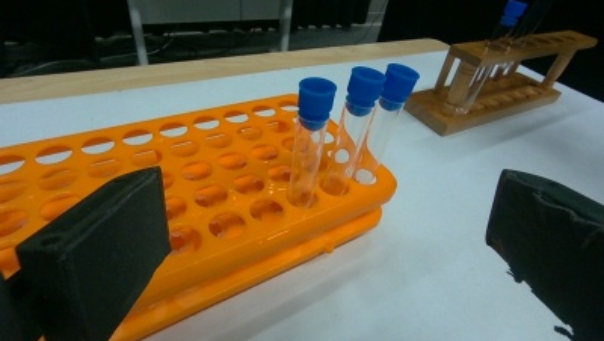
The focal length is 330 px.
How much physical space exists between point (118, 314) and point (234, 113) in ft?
0.63

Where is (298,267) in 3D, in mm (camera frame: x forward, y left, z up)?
(204, 3, -61)

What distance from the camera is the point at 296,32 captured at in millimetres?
2371

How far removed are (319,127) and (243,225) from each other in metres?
0.06

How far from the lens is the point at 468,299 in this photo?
0.670ft

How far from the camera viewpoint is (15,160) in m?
0.18

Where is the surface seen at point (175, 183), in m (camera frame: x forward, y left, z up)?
(0.178, 0.069, -0.007)

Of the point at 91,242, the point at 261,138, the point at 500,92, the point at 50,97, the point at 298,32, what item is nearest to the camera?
the point at 91,242

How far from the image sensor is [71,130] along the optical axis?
27.3 centimetres

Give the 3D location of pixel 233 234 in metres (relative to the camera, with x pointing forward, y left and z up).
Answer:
(0.163, 0.034, -0.032)

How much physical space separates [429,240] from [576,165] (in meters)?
0.23

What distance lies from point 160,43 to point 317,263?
201.9cm

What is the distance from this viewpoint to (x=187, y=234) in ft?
0.52

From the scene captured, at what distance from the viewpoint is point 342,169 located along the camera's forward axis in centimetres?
18.4

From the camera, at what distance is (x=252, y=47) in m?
2.03

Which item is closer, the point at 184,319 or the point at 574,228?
the point at 574,228

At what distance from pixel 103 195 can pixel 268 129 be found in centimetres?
16.4

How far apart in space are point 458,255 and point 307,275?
11.0cm

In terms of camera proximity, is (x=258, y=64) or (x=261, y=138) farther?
(x=258, y=64)

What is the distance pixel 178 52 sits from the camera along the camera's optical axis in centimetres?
182.6

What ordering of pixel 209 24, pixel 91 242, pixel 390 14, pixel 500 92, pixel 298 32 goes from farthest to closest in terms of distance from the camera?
pixel 298 32, pixel 209 24, pixel 390 14, pixel 500 92, pixel 91 242

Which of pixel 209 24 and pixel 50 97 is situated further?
pixel 209 24

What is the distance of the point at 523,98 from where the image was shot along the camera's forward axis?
421 mm
